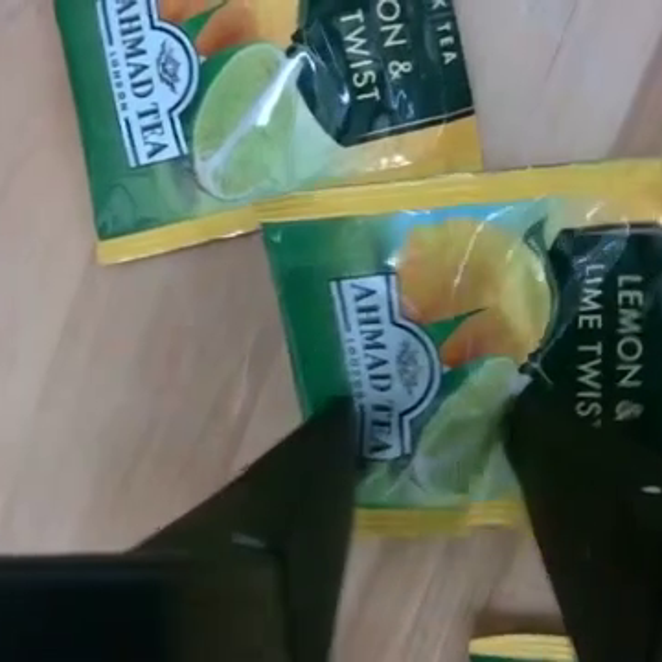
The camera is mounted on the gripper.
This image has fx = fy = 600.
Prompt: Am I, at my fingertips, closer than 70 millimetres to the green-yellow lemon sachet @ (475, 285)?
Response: Yes

